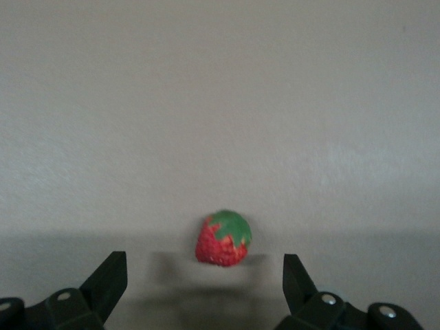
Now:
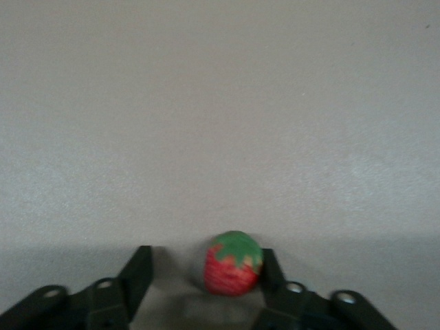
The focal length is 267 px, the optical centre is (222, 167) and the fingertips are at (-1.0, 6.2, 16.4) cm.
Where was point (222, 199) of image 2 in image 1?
[211, 177]
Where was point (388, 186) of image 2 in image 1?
[358, 172]
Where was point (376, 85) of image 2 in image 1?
[355, 80]
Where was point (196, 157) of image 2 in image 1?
[189, 139]
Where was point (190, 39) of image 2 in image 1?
[186, 27]
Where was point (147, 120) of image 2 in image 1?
[143, 102]
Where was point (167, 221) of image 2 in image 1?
[160, 195]
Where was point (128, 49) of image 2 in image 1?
[126, 34]
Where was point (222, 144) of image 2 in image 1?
[212, 128]
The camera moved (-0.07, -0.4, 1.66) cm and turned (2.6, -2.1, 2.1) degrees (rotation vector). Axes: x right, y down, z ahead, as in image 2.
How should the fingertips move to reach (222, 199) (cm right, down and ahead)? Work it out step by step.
Same point in image 1: (211, 177)
Lens distortion: small, but the shift is too small to rely on once the turn is undone
Estimated depth ≈ 16.0 cm
Right of the camera = (x - centre x) × depth / focal length = (222 - 222) × 16.0 / 267 = 0.0 cm
Down from the camera = (y - centre y) × depth / focal length = (199 - 167) × 16.0 / 267 = 1.9 cm
Offset = (right, down, depth) - fingertips = (0.0, 1.9, 16.0) - (-1.0, 6.2, 16.4) = (1.0, -4.3, -0.4) cm
If I closed now, would that point be between the fingertips? no
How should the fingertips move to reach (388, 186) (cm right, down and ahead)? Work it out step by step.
Same point in image 1: (358, 172)
Lens distortion: small
Without the rotation = (358, 172) rotated by (-2.6, 2.1, -2.1) degrees = (371, 179)
Parallax in x = 371 - 388 = -17 px
Pixels from centre = 371 - 222 = 149 px
Depth = (focal length × move right - pixels from centre × move ahead) / parallax = (267 × (-0.07) - 149 × 1.66) / (-17) = (-18.69 - 247.34) / (-17) = -266.03 / (-17) = 15.6 cm
Right of the camera = (x - centre x) × depth / focal length = (388 - 222) × 15.6 / 267 = 9.7 cm
Down from the camera = (y - centre y) × depth / focal length = (186 - 167) × 15.6 / 267 = 1.1 cm
Offset = (right, down, depth) - fingertips = (9.7, 1.1, 15.6) - (-1.0, 6.2, 16.4) = (10.7, -5.1, -0.8) cm
If I closed now, would that point be between the fingertips? no
